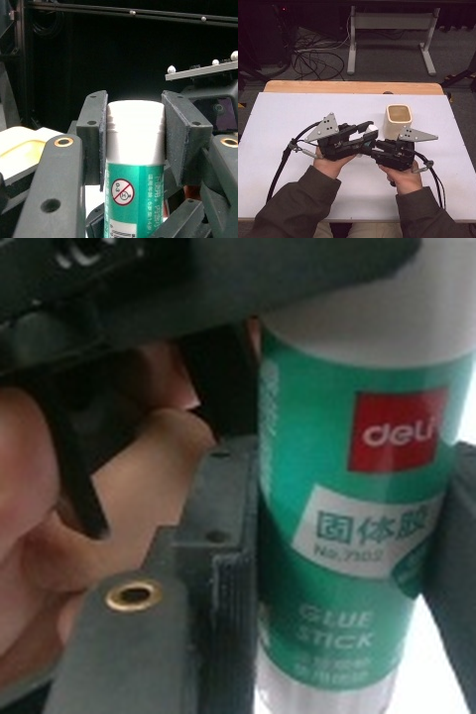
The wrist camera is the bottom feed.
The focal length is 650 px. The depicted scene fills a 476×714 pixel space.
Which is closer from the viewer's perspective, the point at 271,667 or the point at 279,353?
the point at 279,353

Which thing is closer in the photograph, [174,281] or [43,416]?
[174,281]

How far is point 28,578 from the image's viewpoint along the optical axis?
15.2 cm

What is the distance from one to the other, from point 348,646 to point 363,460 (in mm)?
31

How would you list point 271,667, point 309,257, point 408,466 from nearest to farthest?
point 309,257
point 408,466
point 271,667

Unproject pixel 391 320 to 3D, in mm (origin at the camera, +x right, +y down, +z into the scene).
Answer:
(15, -15, 61)

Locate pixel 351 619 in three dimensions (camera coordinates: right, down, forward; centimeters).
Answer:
(1.5, 1.9, 8.8)

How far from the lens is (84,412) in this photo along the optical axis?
14.7cm

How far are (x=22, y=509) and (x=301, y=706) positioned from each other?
54mm

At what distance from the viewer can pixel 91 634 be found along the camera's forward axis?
6.2 cm

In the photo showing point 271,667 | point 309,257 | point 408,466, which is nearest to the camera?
point 309,257

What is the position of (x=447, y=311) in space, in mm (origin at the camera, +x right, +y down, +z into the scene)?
(20, -16, 62)

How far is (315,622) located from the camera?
0.09m

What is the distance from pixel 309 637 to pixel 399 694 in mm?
229

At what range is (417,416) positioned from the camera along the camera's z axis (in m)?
0.07

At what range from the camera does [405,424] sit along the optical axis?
70 millimetres

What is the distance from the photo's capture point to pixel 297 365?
0.223ft

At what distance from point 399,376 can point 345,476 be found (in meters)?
0.01

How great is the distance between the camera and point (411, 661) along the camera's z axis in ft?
1.02

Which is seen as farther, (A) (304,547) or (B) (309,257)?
(A) (304,547)

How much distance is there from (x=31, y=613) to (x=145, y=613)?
0.339ft

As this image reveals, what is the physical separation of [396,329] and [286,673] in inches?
2.21

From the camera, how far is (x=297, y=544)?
0.08m
